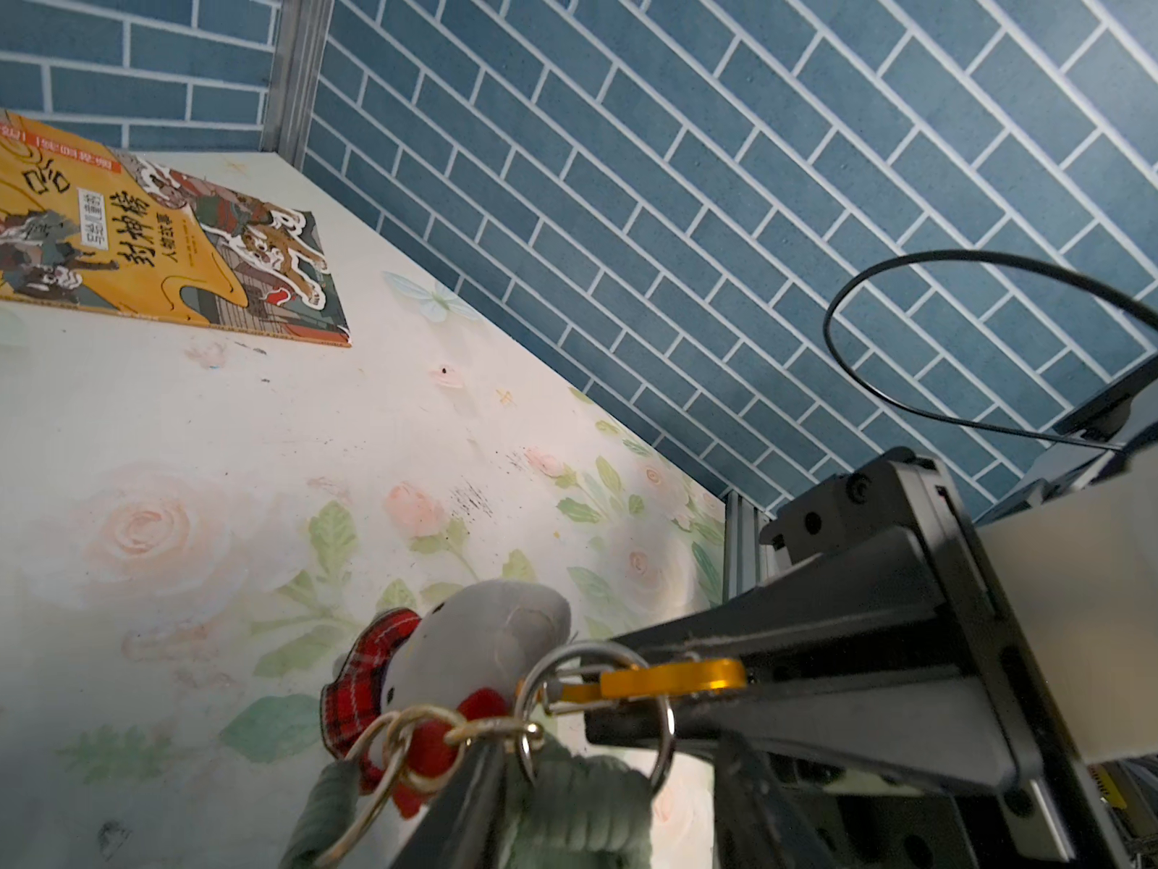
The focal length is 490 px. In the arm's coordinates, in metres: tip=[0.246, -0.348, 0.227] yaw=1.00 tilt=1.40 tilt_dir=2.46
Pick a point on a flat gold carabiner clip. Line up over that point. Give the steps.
Flat gold carabiner clip: at (669, 678)
Going straight down, the gripper lands at: (574, 768)
Offset right in the picture: about 0.008 m
Offset up in the picture: about 0.008 m
Picture right, in the arm's axes = (cos(yaw), sin(yaw)) = (cos(1.00), sin(1.00)) = (0.540, 0.841)
Picture up, in the arm's axes = (-sin(yaw), cos(yaw)) = (-0.841, 0.540)
Move = offset right * picture right + offset up * picture up = 0.008 * (0.540, 0.841) + 0.008 * (-0.841, 0.540) = (-0.002, 0.011) m
Goal = tip + move = (0.246, -0.348) + (-0.002, 0.011) = (0.244, -0.337) m
Length of the move = sqrt((-0.002)^2 + 0.011^2) = 0.011 m
Lined up before the move (within 0.02 m)? 0.011 < 0.02, so yes
